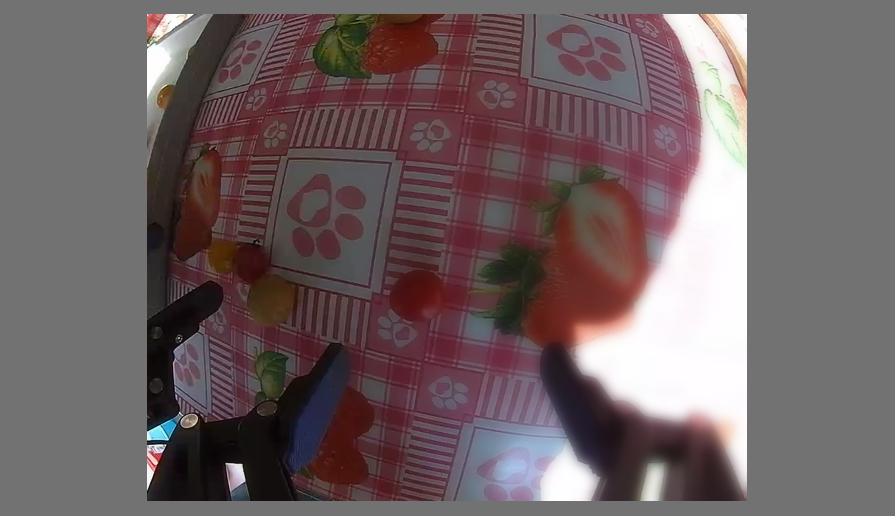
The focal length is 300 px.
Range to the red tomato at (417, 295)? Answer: 12.0 cm
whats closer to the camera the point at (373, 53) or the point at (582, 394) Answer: the point at (582, 394)
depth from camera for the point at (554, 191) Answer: 13.0 cm
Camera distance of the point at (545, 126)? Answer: 13.1 cm
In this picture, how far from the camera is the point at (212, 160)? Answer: 15.5 cm
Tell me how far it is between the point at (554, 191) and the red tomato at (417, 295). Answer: 7.8 cm
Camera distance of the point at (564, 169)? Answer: 13.0 cm
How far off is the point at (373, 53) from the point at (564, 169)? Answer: 12.6 cm
